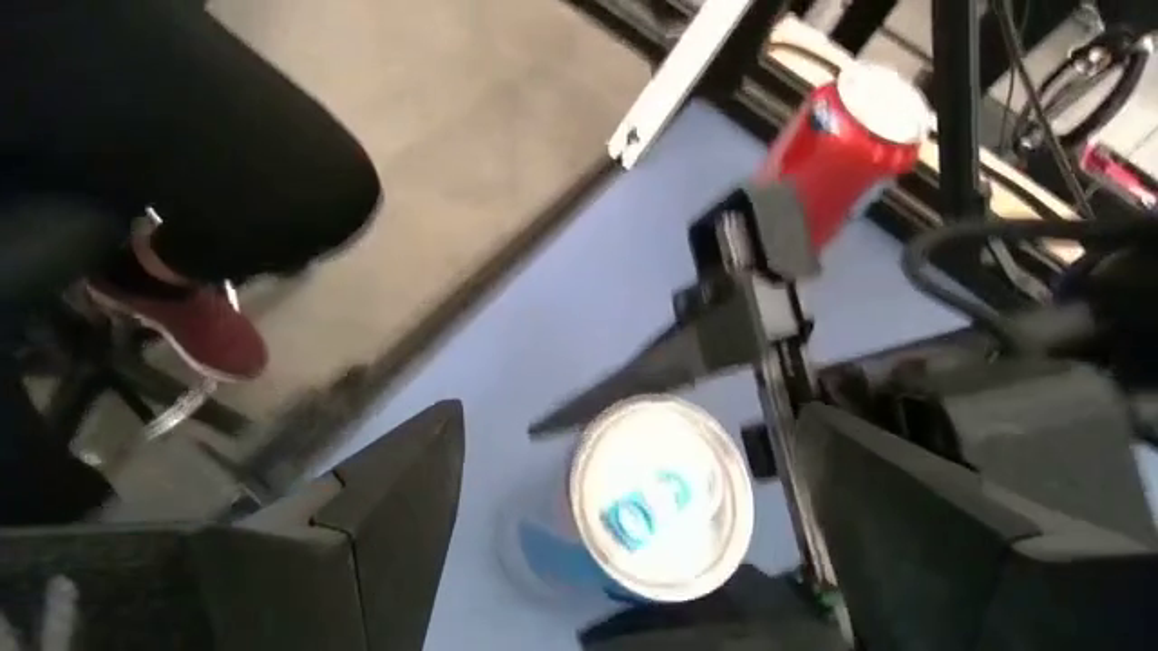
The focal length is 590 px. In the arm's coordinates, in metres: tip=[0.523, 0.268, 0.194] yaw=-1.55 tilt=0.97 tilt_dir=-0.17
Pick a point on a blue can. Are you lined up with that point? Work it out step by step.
Blue can: at (628, 532)
Where the gripper would land if it went straight down: (572, 505)
Gap right in the image ~ 0.015 m
Gap up in the image ~ -0.006 m
Image right, in the arm's axes = (cos(yaw), sin(yaw)) = (cos(-1.55), sin(-1.55)) = (0.021, -1.000)
Image up, in the arm's axes = (-sin(yaw), cos(yaw)) = (1.000, 0.021)
Move = gap right * image right + gap up * image up = 0.015 * (0.021, -1.000) + (-0.006) * (1.000, 0.021) = (-0.006, -0.015) m
Target = tip + move = (0.523, 0.268) + (-0.006, -0.015) = (0.517, 0.253) m
Length of the move = sqrt((-0.006)**2 + (-0.015)**2) = 0.016 m
Lined up (within 0.02 m)? 0.016 < 0.02, so yes
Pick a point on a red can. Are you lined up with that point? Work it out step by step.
Red can: at (845, 145)
Where the gripper would land if it went straight down: (572, 505)
Gap right in the image ~ 0.142 m
Gap up in the image ~ 0.195 m
Image right, in the arm's axes = (cos(yaw), sin(yaw)) = (cos(-1.55), sin(-1.55)) = (0.021, -1.000)
Image up, in the arm's axes = (-sin(yaw), cos(yaw)) = (1.000, 0.021)
Move = gap right * image right + gap up * image up = 0.142 * (0.021, -1.000) + 0.195 * (1.000, 0.021) = (0.198, -0.138) m
Target = tip + move = (0.523, 0.268) + (0.198, -0.138) = (0.721, 0.130) m
Length of the move = sqrt(0.198**2 + (-0.138)**2) = 0.241 m
Lined up (within 0.02 m)? 0.241 >= 0.02, so no
